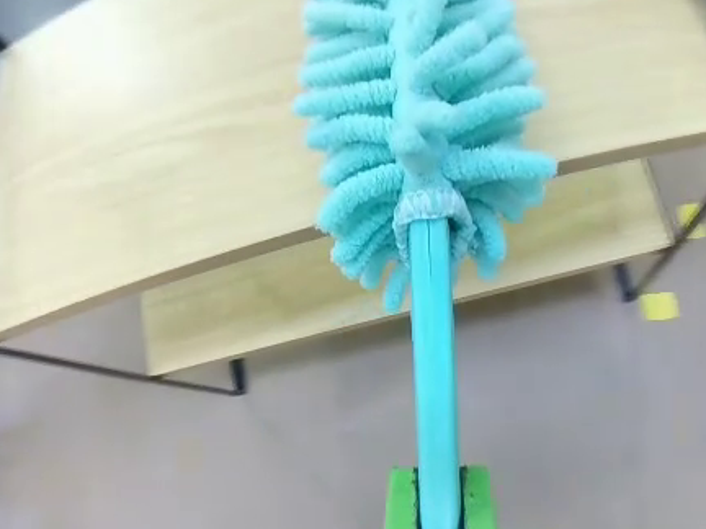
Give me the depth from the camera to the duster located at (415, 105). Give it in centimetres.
roughly 14.1 cm
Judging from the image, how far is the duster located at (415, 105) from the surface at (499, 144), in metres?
roughly 0.024 m
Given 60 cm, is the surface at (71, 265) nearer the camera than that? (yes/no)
yes
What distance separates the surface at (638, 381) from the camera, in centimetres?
roughly 49.4 cm
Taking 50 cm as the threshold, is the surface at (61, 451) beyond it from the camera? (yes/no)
yes
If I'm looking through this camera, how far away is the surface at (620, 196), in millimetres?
roughly 386 mm
